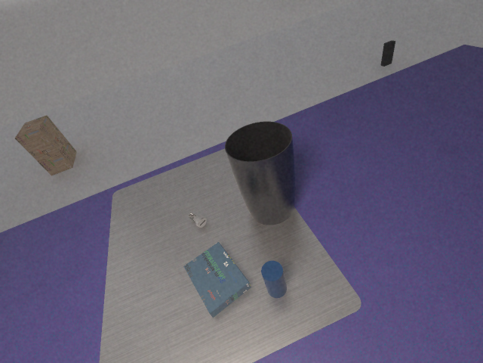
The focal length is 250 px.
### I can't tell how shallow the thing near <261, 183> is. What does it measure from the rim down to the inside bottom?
14 cm.

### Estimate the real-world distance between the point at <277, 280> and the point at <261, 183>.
12 cm.

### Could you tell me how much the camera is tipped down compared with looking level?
42 deg.

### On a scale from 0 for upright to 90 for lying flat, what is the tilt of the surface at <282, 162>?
0 deg.

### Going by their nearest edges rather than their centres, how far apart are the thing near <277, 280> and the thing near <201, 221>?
15 cm.

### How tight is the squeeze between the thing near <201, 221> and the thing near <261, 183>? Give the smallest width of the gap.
7 cm.

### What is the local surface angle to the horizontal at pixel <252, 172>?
90 deg.

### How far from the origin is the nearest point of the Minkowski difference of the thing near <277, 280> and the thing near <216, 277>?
2 cm.

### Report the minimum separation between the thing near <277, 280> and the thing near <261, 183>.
8 cm.

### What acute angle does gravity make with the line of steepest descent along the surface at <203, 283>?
90 deg.

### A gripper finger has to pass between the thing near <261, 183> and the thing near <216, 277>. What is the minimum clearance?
7 cm.

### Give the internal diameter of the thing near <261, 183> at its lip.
9 cm.

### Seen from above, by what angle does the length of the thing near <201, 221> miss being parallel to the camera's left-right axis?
40 deg.

